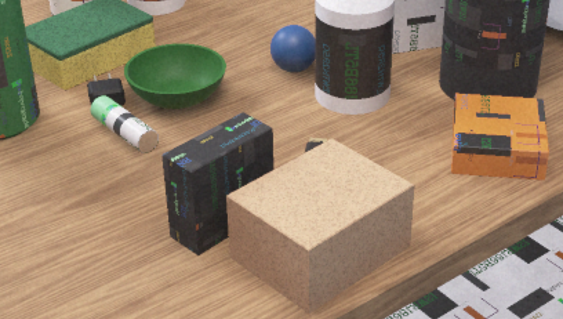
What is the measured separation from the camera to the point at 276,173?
728 millimetres

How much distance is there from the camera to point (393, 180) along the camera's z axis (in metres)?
0.719

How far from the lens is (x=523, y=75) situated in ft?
2.897

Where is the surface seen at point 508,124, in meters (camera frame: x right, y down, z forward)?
(0.181, -0.028, 0.826)

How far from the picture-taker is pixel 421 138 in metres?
0.861

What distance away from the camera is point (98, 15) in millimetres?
972

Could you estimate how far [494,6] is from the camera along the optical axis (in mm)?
841

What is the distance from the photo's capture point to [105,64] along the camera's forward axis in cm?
95.2

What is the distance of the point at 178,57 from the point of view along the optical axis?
37.08 inches

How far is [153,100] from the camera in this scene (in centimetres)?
88.1

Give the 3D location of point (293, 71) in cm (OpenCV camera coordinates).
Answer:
(1.1, -8.0, 94.2)
